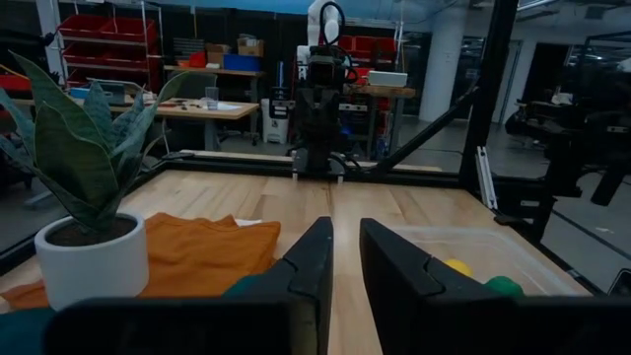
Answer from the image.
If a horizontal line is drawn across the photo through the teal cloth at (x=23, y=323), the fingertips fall above it.
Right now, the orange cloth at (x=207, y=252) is 13.8in from the gripper tips.
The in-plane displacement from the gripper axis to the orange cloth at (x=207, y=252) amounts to 6.1in left and 6.9in down.
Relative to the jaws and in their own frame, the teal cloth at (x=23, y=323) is 11.4in left, 6.9in down and 5.4in forward.
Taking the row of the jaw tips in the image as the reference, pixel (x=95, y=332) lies below it.
